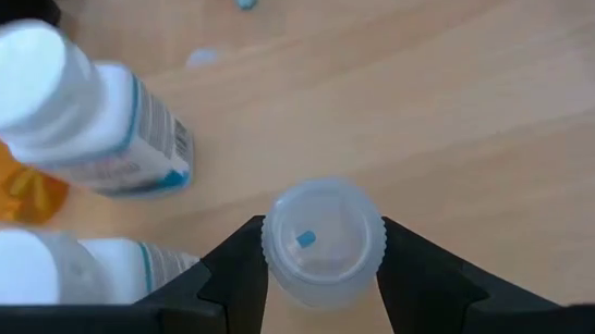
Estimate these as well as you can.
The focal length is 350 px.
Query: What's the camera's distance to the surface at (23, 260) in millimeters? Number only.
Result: 88
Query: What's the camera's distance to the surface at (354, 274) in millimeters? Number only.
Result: 85
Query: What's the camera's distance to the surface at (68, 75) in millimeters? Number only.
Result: 110
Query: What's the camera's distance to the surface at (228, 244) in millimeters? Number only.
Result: 85
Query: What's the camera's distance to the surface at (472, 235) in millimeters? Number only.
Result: 149
